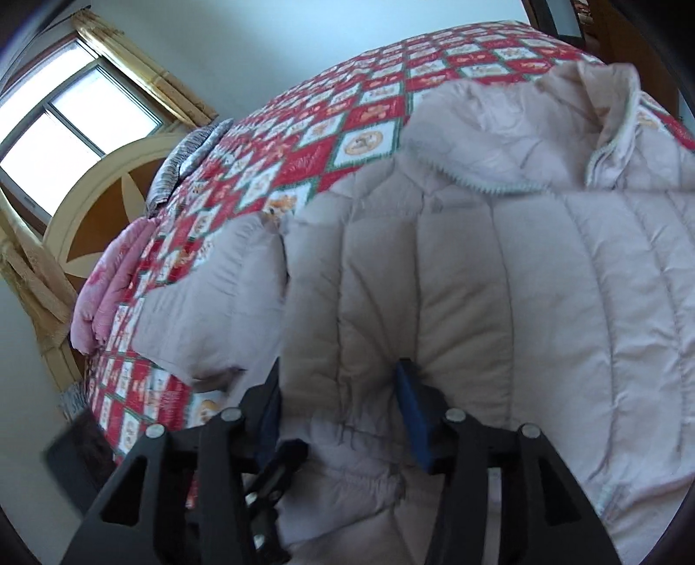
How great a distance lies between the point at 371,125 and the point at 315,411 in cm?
33.2

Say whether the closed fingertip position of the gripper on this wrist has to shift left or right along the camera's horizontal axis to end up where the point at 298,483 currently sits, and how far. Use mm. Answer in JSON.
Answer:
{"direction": "left", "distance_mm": 22}

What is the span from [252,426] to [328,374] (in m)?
0.050

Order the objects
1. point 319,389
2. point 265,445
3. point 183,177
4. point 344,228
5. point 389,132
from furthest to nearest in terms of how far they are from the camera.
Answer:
point 183,177 → point 389,132 → point 344,228 → point 319,389 → point 265,445

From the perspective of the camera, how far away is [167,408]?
23.7 centimetres

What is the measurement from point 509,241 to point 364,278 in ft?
0.282

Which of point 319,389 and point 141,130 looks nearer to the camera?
point 319,389

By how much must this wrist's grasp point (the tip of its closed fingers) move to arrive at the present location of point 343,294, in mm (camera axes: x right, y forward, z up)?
(1, 13, 36)

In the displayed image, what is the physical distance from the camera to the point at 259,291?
17.0 centimetres

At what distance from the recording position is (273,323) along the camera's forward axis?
157 millimetres

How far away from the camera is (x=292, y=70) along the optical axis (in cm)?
142.1

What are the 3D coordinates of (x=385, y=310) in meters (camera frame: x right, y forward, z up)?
(0.023, 0.134, -0.008)

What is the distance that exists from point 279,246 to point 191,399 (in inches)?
6.98

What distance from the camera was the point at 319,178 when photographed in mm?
282

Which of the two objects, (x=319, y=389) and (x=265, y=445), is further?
(x=319, y=389)

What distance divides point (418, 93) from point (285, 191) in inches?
9.64

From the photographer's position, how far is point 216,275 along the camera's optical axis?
0.201 metres

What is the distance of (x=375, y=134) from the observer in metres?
0.275

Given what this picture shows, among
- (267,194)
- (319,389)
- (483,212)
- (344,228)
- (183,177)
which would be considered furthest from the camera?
(183,177)

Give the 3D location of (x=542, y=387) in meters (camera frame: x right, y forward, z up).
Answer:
(0.090, 0.088, -0.041)

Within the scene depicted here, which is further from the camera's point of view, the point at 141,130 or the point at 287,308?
the point at 141,130

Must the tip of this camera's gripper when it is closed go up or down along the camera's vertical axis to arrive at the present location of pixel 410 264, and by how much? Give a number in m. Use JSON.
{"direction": "up", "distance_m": 0.053}

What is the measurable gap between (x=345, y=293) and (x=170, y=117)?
2.055 meters

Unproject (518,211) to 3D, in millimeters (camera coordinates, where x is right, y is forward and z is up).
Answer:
(106, 127, 49)

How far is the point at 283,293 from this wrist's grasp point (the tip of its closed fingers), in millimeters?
64

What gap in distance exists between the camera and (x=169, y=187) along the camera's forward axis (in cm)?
101.2

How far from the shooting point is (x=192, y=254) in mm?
434
